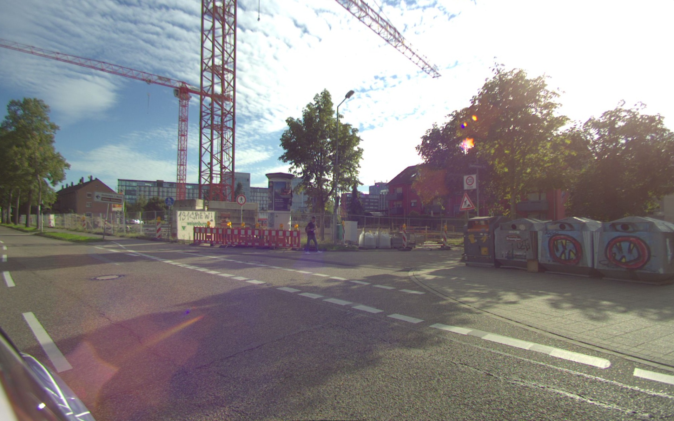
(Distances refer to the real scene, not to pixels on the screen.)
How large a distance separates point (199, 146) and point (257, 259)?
18021 millimetres

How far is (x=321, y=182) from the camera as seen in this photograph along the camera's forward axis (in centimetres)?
2100

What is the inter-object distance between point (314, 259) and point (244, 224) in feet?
48.8

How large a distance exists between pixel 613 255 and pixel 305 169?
1394 cm

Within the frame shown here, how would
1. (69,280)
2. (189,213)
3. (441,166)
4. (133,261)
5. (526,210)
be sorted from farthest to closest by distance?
(526,210)
(441,166)
(189,213)
(133,261)
(69,280)

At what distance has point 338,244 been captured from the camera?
20.7m

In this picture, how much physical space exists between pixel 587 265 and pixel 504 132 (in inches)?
242

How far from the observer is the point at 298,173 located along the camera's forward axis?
22279mm

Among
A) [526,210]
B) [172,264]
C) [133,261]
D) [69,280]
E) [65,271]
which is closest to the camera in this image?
[69,280]

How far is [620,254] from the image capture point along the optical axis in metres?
8.84

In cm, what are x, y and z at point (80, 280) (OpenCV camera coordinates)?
(-555, 153, 772)

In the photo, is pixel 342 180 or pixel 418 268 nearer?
pixel 418 268

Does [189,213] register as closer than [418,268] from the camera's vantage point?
No

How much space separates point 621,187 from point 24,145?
59.0m

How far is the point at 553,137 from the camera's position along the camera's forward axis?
12829mm

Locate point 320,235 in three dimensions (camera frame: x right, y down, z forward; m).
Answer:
(-0.69, 1.57, 21.89)

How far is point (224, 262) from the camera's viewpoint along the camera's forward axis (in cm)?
1152

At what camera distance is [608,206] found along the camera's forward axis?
17.0m

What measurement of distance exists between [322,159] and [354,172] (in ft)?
11.8

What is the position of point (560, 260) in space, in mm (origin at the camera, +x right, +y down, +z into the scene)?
(6613, 1437, 10149)

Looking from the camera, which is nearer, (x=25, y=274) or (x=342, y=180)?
(x=25, y=274)

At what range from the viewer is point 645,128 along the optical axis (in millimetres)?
16091

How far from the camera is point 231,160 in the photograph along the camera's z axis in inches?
1102
